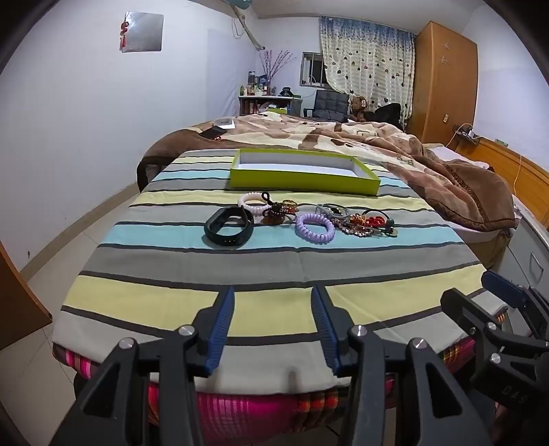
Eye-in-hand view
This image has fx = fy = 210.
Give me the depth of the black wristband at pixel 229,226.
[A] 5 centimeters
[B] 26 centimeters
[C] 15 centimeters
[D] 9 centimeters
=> B
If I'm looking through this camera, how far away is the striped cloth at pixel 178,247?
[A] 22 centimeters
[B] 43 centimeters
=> A
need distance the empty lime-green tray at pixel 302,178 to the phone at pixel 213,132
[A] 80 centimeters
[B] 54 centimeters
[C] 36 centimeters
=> A
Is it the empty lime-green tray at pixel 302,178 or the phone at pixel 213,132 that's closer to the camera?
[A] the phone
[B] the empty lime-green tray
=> B
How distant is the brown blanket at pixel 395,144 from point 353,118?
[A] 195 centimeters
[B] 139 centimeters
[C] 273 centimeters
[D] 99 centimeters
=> B
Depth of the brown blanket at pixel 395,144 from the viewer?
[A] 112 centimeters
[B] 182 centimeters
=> A
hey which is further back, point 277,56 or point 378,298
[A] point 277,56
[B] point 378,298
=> A
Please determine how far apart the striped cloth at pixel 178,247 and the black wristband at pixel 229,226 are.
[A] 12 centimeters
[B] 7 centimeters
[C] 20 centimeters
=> B
